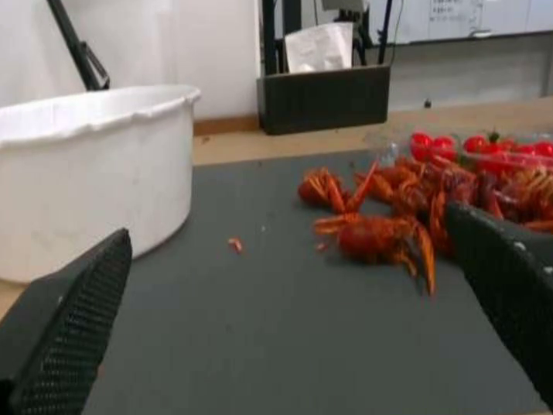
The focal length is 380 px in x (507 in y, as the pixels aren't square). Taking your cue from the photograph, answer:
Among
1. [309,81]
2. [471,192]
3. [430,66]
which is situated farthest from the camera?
[430,66]

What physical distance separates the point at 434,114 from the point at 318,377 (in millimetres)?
650

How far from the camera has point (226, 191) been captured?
0.434m

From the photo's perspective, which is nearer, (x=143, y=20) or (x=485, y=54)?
(x=143, y=20)

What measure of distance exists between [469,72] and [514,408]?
308.1cm

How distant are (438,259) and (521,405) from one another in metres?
0.116

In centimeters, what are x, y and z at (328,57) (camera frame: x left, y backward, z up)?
(-9.4, -69.7, 20.8)

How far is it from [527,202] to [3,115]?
49.0 cm

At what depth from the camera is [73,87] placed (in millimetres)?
709

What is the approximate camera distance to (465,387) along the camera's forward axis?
0.611ft

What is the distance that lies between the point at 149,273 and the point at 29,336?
8.62 inches

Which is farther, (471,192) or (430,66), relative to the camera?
(430,66)

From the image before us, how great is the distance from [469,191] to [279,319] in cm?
18.7

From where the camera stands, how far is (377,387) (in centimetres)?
18.8

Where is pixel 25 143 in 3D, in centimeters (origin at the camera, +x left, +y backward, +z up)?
(16.3, -23.3, 3.1)

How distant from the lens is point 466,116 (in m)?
0.713

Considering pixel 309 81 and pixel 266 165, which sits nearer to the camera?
pixel 266 165

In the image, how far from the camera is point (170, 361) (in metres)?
0.207

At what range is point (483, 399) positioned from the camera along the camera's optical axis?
0.180 metres

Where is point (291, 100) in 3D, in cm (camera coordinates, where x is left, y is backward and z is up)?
(-2.4, -65.7, 14.1)

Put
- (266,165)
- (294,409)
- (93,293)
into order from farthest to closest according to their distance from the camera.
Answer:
1. (266,165)
2. (294,409)
3. (93,293)

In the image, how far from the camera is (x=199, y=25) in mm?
665

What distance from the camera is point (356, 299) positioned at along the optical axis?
0.249m
